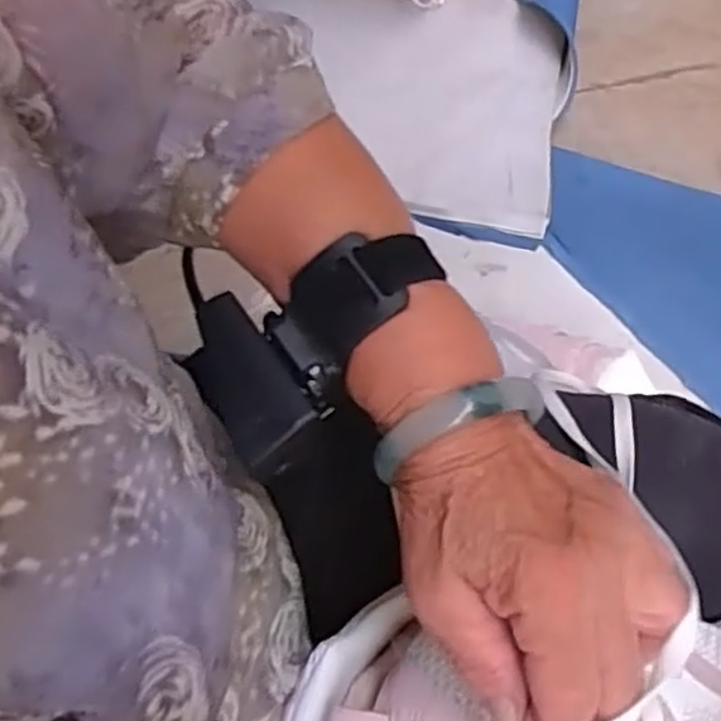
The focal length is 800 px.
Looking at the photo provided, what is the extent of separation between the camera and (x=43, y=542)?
239 mm

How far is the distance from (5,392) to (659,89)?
1.000 meters

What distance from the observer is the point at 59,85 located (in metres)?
0.277

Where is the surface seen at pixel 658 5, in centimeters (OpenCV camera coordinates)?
(43.4, -52.2, 106.5)

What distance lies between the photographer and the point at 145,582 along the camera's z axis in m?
0.255

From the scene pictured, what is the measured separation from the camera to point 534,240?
938mm

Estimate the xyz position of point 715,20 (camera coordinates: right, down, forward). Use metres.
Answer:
(0.507, -0.488, 1.030)

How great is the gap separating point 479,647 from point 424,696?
0.054 m

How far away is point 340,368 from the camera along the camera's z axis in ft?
1.018

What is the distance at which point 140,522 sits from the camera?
260 millimetres

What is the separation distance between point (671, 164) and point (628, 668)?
84.0 centimetres

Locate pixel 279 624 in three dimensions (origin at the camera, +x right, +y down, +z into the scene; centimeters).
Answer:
(-2.9, 10.4, 36.1)

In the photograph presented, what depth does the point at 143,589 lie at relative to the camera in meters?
0.254

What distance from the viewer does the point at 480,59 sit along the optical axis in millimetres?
1054

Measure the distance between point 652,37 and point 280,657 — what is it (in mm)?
1004

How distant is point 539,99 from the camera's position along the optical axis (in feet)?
3.233

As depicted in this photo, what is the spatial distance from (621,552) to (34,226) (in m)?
0.212

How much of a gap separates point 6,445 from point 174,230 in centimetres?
13.2
